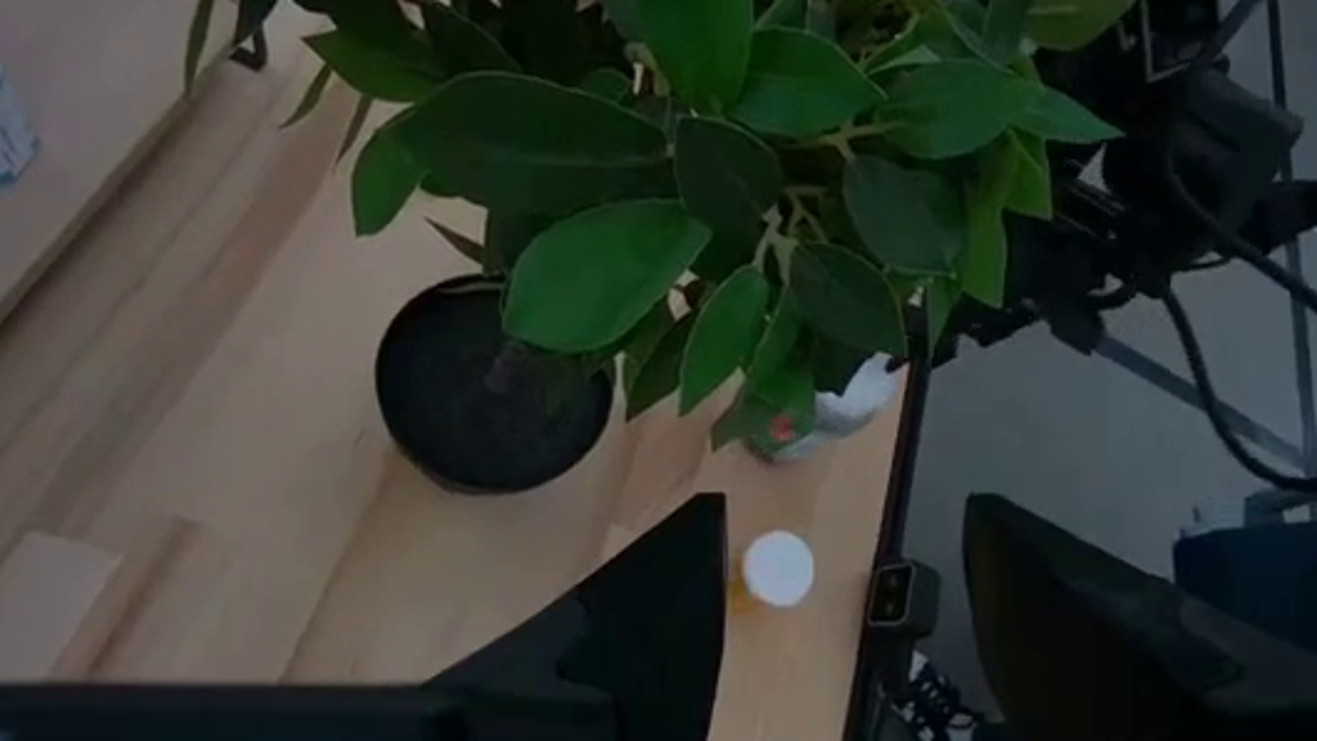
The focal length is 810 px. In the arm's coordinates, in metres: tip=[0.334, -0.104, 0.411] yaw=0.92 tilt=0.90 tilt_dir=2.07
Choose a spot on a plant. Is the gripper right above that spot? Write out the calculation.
Plant: pixel (741, 138)
Going straight down, the gripper lands at: (452, 722)
Gap right in the image ~ -0.014 m (measured parallel to the ground, though from here the point appears right of the landing spot)
Gap up in the image ~ 0.074 m
Image right, in the arm's axes = (cos(yaw), sin(yaw)) = (cos(0.92), sin(0.92)) = (0.606, 0.796)
Image up, in the arm's axes = (-sin(yaw), cos(yaw)) = (-0.796, 0.606)
Move = gap right * image right + gap up * image up = -0.014 * (0.606, 0.796) + 0.074 * (-0.796, 0.606) = (-0.067, 0.034) m
Target = tip + move = (0.334, -0.104) + (-0.067, 0.034) = (0.267, -0.070) m
Distance to move = sqrt((-0.067)**2 + 0.034**2) = 0.075 m
Lined up (within 0.02 m)? 0.075 >= 0.02, so no
